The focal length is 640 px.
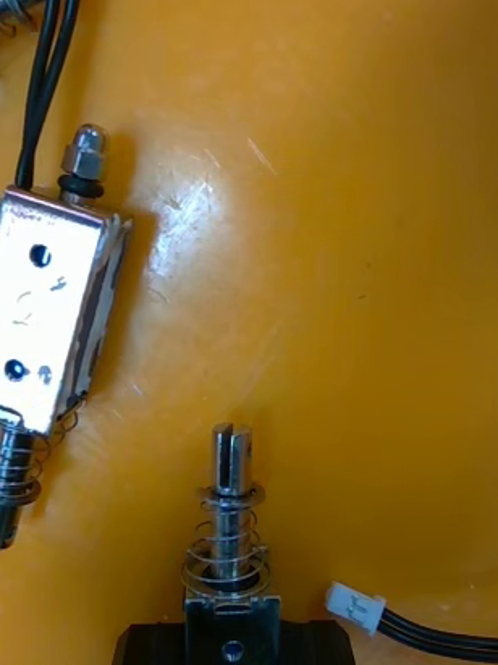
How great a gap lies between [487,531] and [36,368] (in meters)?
0.07

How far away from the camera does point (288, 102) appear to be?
0.09 m

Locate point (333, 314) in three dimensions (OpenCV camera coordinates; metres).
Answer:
(0.012, -0.003, 0.094)

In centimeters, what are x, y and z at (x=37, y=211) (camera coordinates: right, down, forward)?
(-2.6, -1.5, 7.8)

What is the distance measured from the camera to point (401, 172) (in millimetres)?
91

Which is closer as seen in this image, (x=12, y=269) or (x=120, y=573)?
(x=12, y=269)

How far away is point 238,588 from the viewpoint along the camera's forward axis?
3.66 inches

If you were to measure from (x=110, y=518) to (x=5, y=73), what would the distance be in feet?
0.23

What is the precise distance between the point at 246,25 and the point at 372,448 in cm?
6.4

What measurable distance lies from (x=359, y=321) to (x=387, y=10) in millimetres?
43

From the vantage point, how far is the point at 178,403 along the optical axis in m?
0.10

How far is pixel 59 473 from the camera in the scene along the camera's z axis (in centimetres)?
10.0

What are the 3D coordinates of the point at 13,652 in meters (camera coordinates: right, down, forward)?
(-0.040, 0.054, 0.106)

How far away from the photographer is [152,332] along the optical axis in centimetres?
9.6

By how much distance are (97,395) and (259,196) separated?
3.9cm

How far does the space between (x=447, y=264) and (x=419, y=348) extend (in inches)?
0.51

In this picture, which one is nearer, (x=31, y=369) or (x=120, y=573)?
(x=31, y=369)

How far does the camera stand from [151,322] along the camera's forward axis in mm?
96

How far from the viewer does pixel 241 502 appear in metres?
0.09

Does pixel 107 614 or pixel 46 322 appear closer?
pixel 46 322

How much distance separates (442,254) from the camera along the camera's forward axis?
93 mm
